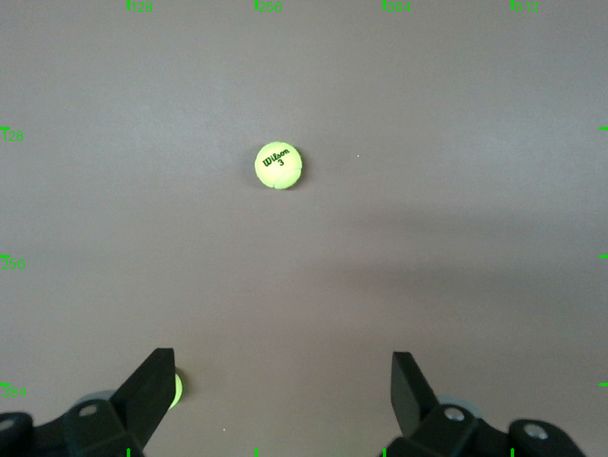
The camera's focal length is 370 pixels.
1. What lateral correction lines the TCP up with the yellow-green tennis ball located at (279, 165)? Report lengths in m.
0.030 to the left
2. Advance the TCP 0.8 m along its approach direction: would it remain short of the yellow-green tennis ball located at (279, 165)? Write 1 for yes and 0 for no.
0
